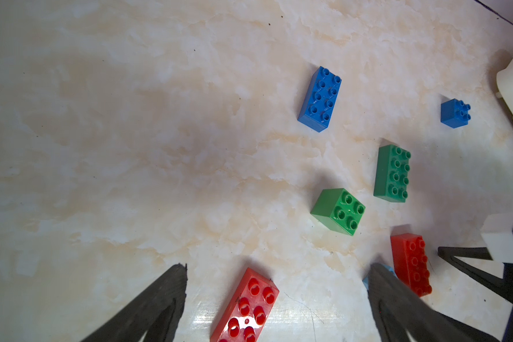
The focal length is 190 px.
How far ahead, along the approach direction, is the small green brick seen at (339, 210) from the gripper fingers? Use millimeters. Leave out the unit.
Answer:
83
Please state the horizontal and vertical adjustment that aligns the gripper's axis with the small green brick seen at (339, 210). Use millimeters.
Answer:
right: 61, then down: 27
